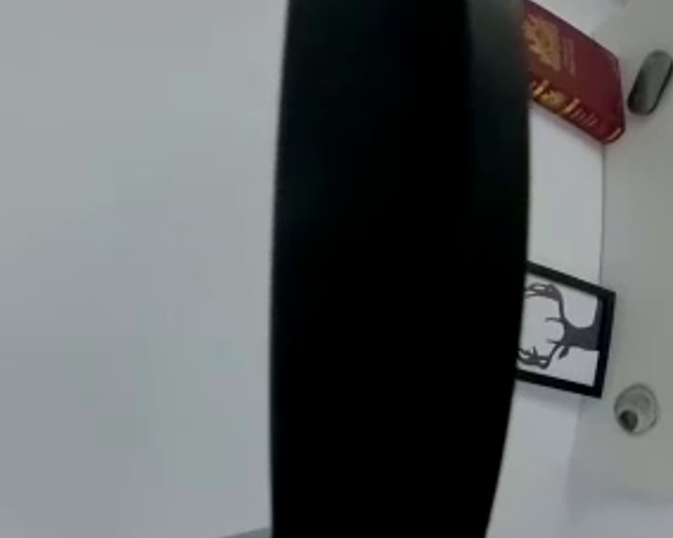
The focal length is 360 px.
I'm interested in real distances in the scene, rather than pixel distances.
- spatial distance point (595,373) to point (183,136): 0.596 meters
- greater camera distance (point (548,159), point (155,145)): point (548,159)
- closer to viewer point (183,136) vs point (188,456): point (188,456)
